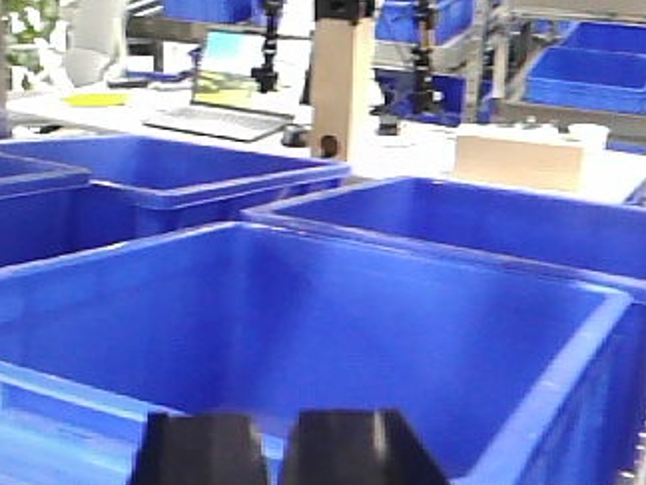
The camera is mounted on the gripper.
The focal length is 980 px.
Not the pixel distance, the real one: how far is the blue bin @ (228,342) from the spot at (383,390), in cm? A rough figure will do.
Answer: 13
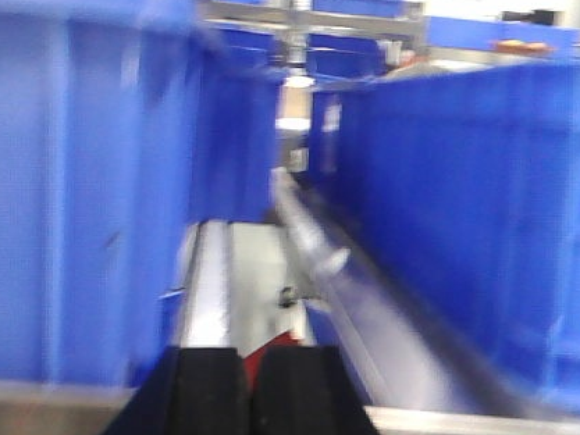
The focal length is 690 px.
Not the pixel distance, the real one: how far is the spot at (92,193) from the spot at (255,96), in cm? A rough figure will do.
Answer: 48
